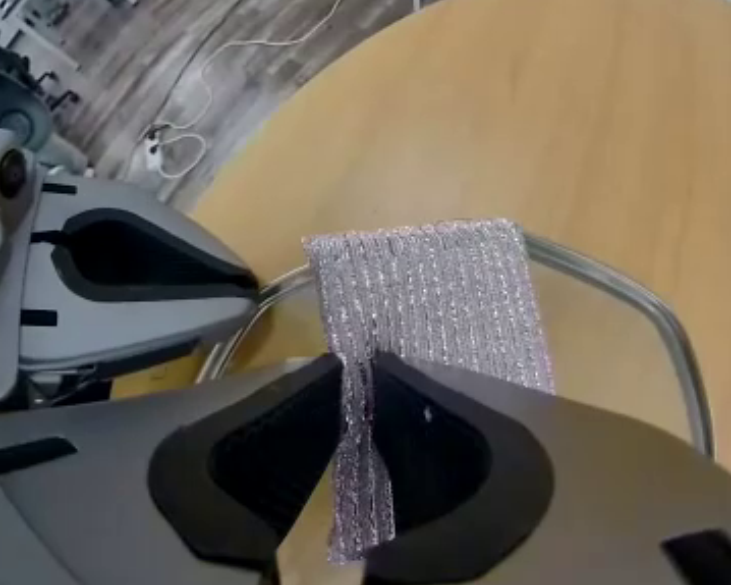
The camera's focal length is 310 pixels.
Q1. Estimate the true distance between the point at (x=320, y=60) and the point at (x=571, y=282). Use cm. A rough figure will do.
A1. 128cm

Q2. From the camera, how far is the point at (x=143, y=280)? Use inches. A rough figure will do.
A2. 5in

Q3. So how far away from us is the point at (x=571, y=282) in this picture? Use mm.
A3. 136mm

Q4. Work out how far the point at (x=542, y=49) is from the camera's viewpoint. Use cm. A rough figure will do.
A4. 14cm

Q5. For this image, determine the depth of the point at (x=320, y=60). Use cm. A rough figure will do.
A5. 99cm

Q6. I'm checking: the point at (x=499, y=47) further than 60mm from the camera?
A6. yes

